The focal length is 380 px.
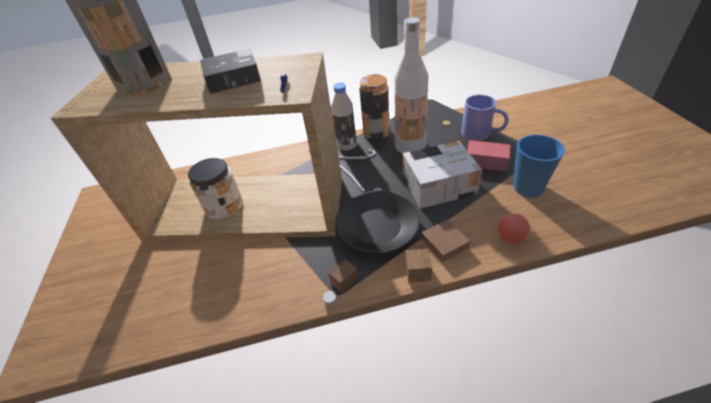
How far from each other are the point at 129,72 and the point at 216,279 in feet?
1.240

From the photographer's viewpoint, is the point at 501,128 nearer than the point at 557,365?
Yes

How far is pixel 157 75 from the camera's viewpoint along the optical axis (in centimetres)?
63.3

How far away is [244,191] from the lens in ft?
2.837

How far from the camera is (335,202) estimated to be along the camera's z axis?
0.781 metres

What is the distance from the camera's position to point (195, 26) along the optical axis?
8.131 ft

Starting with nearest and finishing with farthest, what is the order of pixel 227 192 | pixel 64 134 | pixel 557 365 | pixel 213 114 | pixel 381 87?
pixel 213 114, pixel 64 134, pixel 227 192, pixel 381 87, pixel 557 365

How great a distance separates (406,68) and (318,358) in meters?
1.115

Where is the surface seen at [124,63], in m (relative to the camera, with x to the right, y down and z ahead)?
(-0.352, -0.210, 0.583)

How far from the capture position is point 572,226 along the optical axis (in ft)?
2.400

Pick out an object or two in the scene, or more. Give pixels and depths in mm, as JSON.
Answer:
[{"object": "bottle", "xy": [344, 117], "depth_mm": 906}, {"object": "mug", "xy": [480, 118], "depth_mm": 907}, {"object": "plate", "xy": [377, 221], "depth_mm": 780}, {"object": "jar", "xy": [375, 106], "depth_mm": 916}]

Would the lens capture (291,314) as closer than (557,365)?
Yes

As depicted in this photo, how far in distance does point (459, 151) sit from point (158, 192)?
2.171 feet

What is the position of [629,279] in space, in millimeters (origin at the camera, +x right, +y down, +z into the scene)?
(1123, 318, 1569)

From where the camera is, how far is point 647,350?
1361 mm

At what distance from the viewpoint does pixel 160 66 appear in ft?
2.081

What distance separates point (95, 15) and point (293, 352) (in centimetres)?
126.6

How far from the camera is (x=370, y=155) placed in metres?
0.938
